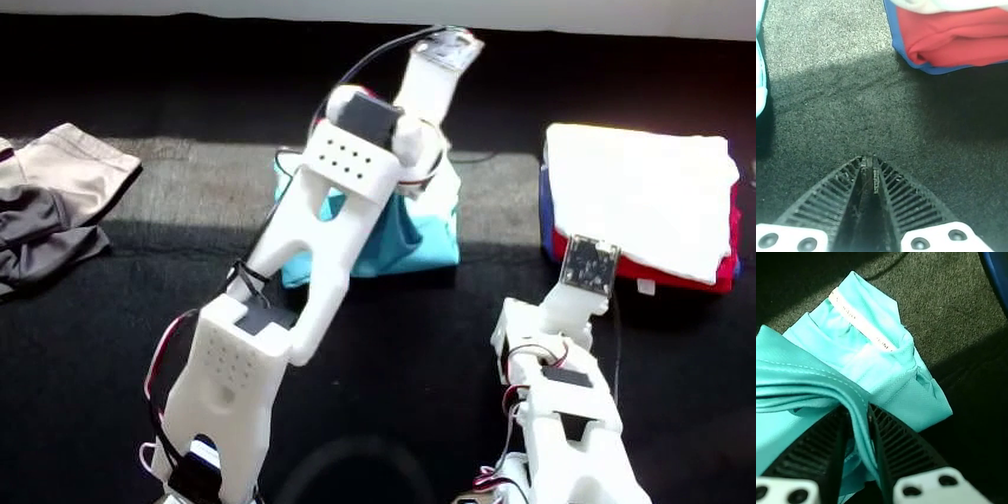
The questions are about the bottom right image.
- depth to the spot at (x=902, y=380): 13.9 cm
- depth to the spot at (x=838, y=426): 11.0 cm
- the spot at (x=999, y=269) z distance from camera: 17.1 cm
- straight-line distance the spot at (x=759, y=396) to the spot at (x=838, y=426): 4.3 cm
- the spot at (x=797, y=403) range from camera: 12.3 cm
